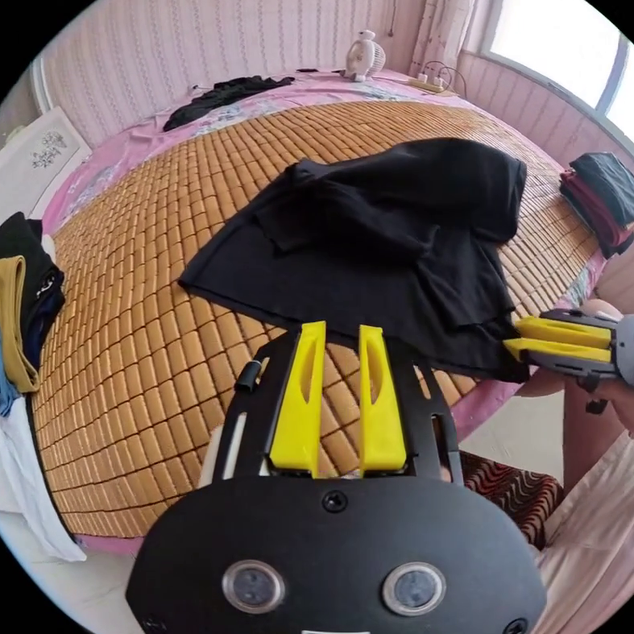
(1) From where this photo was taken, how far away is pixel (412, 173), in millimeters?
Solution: 322
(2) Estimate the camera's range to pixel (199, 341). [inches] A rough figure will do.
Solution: 12
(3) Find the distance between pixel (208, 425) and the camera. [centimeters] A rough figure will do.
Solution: 25
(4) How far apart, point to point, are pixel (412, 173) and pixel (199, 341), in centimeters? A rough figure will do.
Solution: 43
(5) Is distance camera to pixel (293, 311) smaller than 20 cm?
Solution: no
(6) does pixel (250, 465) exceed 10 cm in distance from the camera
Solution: no
